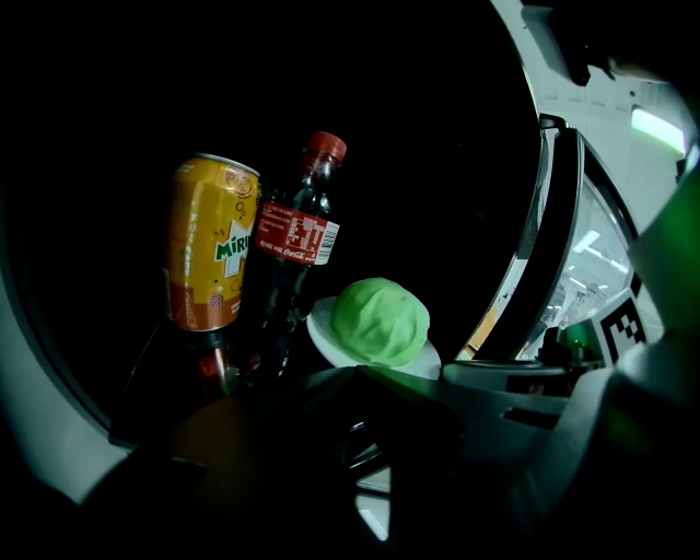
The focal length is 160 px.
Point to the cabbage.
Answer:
(381, 319)

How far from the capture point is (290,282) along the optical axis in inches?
3.33

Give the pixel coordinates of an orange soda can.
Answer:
[214, 256]

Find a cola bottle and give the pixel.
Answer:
(295, 245)

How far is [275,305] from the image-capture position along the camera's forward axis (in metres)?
0.087

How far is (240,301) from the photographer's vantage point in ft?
0.267

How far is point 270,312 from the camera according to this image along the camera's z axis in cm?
8.8
